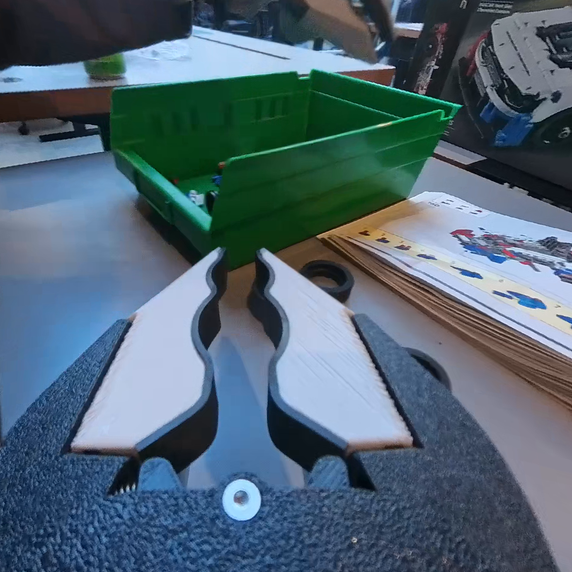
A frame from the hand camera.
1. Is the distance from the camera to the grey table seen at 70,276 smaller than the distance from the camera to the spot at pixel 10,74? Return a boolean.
true
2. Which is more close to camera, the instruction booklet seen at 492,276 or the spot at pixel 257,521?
Should be the spot at pixel 257,521.
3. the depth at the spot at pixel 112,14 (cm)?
I'd estimate 25.4 cm.
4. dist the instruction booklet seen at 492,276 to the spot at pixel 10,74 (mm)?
I'd say 638 mm.
